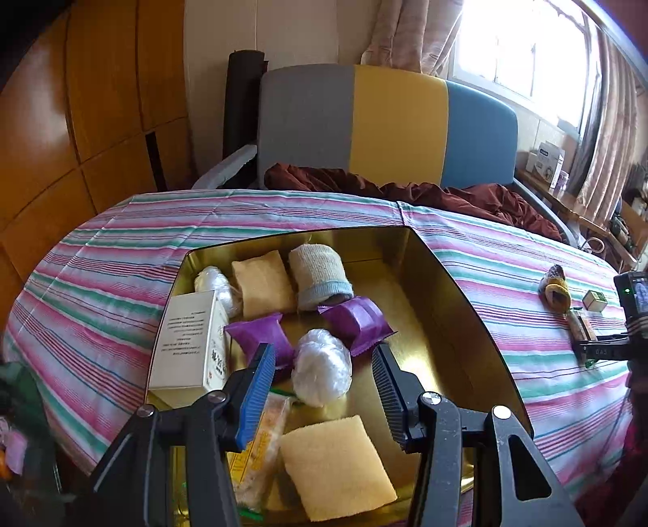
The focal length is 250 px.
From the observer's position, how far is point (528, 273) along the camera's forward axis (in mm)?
326

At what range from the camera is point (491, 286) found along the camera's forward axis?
29.4 centimetres

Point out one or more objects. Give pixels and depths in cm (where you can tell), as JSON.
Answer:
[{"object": "clear-wrapped white ball", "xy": [322, 367]}, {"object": "yellow sponge", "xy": [336, 470], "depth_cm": 11.7}, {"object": "green box", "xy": [594, 300]}, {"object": "gold tray", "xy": [458, 324], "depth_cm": 21.6}, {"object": "cracker pack", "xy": [263, 441], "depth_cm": 14.5}, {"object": "striped tablecloth", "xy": [101, 292]}]

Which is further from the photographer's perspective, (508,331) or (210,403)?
(508,331)

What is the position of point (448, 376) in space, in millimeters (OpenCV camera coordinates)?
(119, 88, 203)

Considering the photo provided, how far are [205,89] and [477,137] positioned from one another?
131.6 cm

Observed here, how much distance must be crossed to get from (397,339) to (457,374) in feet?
0.237

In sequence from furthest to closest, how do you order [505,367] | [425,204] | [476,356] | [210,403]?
[425,204] > [476,356] > [505,367] > [210,403]

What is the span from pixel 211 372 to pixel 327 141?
0.914 metres

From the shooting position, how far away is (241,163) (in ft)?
2.530

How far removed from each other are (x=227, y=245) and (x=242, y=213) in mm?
173

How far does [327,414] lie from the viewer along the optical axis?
0.184m

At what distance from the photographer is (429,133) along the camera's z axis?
0.762 m

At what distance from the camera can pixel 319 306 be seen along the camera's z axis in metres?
0.230

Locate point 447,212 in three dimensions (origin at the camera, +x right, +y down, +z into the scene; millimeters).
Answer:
(256, -146, 449)

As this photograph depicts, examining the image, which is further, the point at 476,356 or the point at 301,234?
the point at 301,234

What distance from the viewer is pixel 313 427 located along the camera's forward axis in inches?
5.39

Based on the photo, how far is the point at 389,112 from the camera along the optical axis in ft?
2.451
